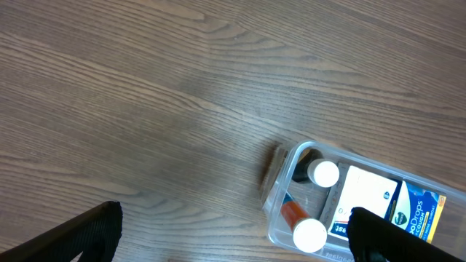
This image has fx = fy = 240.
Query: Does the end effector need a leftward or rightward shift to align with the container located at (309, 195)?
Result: Right
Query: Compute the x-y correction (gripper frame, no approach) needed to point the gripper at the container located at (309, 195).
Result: Right 122 mm / down 187 mm
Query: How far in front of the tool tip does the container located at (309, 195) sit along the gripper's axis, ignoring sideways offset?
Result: 226 mm
